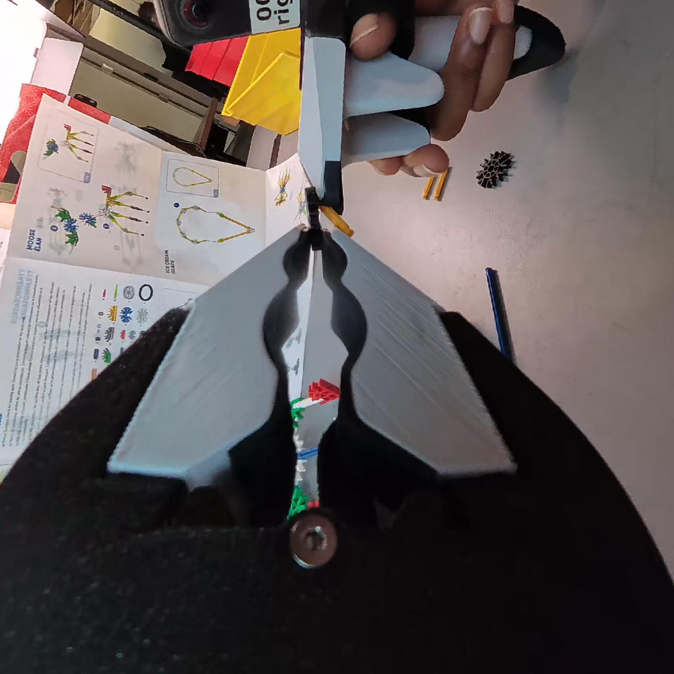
The depth of the surface at (555, 305) exceeds that of the surface at (408, 450) by 0.13 m.
The depth of the surface at (223, 257) is 0.54 m.
Comparing the surface at (5, 50) with the surface at (59, 229), the nearer to the camera is the surface at (59, 229).
The depth of the surface at (19, 102) is 0.48 m.
Seen from the camera, the surface at (315, 55) lies at a depth of 0.14 m.
